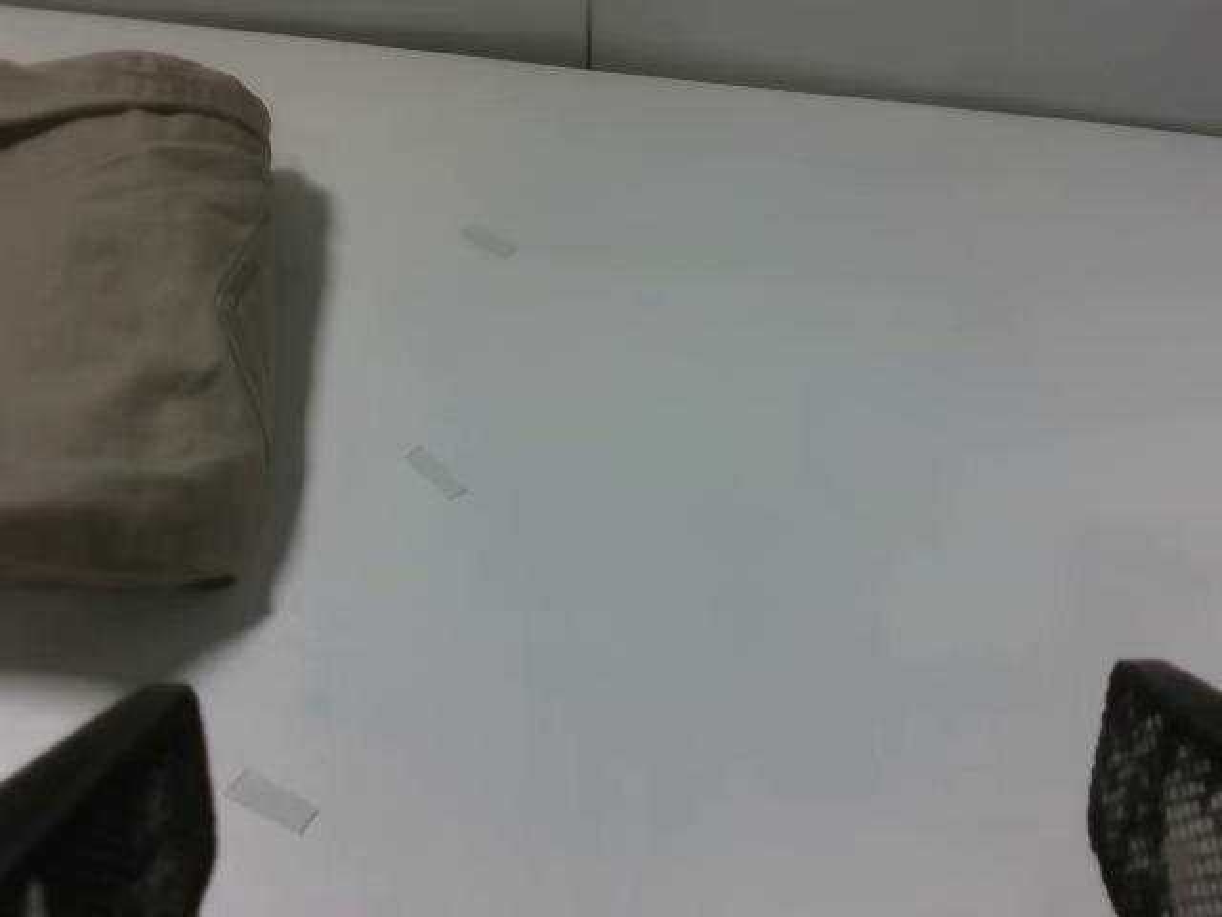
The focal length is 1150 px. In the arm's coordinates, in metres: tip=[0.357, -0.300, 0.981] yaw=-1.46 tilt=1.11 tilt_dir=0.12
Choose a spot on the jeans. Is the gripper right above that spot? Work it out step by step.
Jeans: at (125, 325)
Spot straight below the gripper: below the image
Error right in the image ≈ -0.179 m
Error up in the image ≈ 0.255 m
Image right, in the arm's axes = (cos(yaw), sin(yaw)) = (cos(-1.46), sin(-1.46)) = (0.111, -0.994)
Image up, in the arm's axes = (-sin(yaw), cos(yaw)) = (0.994, 0.111)
Move = error right · image right + error up · image up = -0.179 · (0.111, -0.994) + 0.255 · (0.994, 0.111) = (0.234, 0.206) m
Target = tip + move = (0.357, -0.300) + (0.234, 0.206) = (0.591, -0.094) m
Length of the move = √(0.234² + 0.206²) = 0.312 m
Lined up (within 0.02 m)? 0.312 ≥ 0.02, so no
